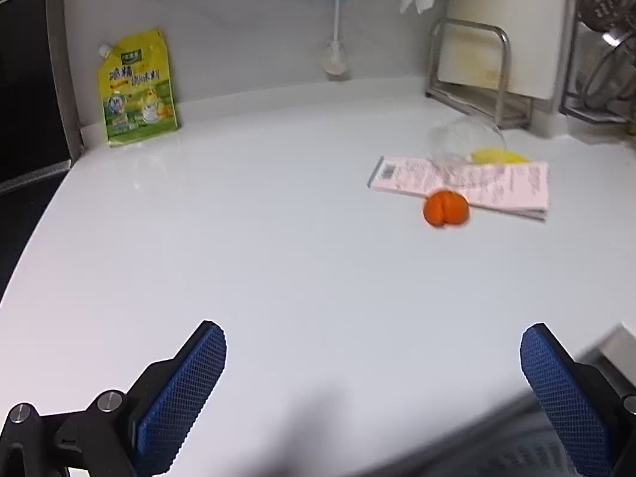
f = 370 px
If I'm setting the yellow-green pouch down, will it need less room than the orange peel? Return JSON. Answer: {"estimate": "no"}
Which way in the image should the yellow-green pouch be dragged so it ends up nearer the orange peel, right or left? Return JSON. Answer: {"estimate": "right"}
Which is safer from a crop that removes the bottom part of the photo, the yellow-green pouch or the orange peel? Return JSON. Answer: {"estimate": "the yellow-green pouch"}
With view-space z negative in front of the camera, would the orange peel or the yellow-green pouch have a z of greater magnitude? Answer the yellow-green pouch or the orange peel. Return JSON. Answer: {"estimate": "the yellow-green pouch"}
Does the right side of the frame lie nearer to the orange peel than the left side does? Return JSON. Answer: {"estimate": "yes"}
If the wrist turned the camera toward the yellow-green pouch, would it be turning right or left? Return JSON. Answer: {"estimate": "left"}
